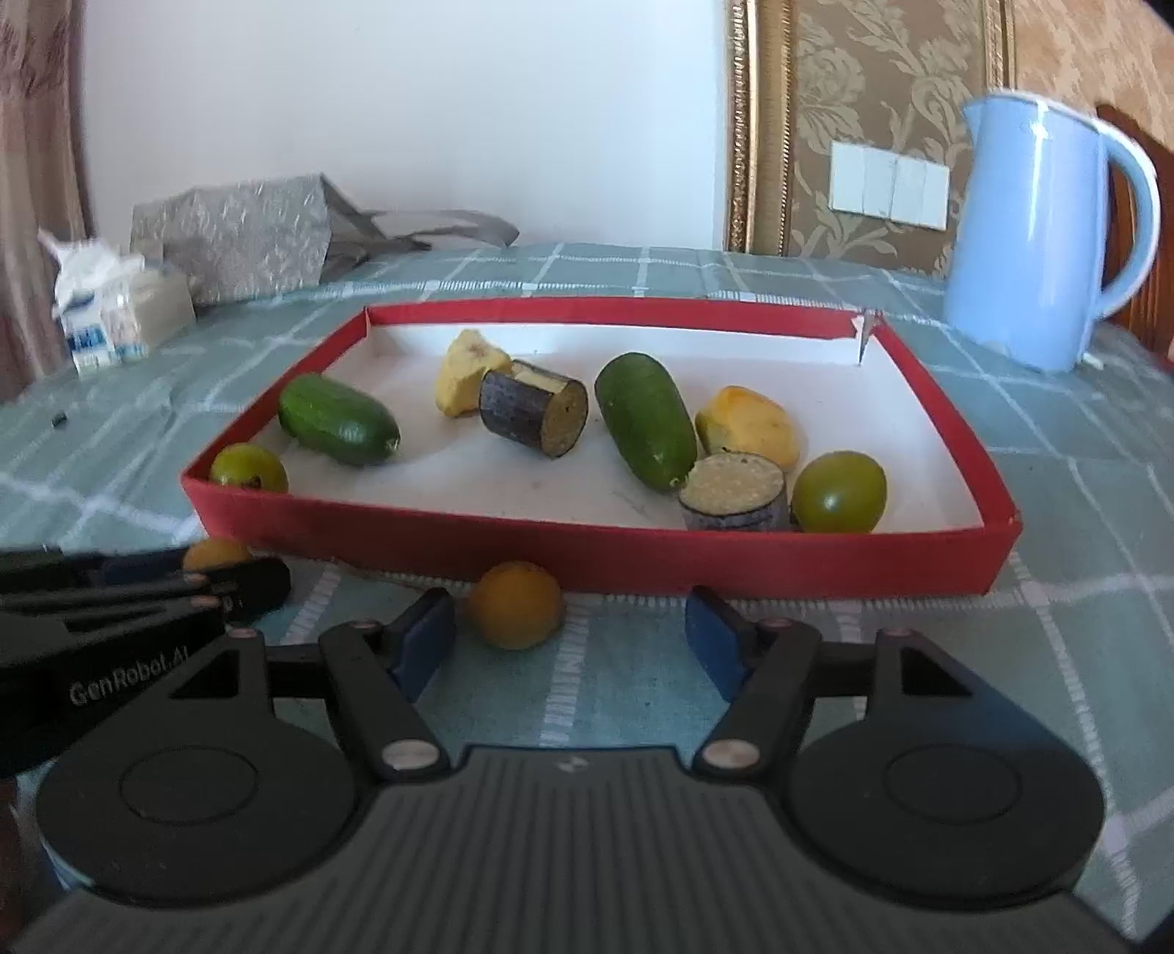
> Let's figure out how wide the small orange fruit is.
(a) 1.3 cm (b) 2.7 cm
(b)
